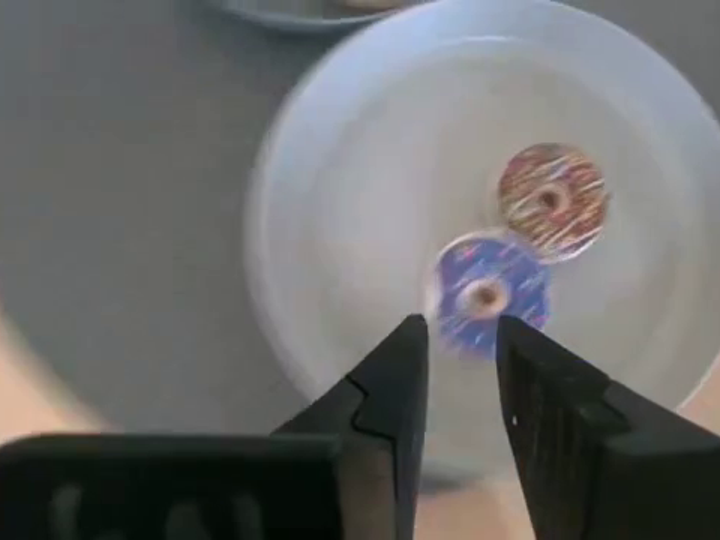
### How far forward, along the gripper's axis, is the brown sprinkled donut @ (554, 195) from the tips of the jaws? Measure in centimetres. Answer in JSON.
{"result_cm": 9.9}

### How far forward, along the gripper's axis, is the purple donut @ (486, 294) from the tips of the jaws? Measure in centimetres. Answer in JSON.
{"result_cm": 7.5}

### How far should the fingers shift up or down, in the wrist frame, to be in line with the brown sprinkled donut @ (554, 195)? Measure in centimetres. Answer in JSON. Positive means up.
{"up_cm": 1.4}

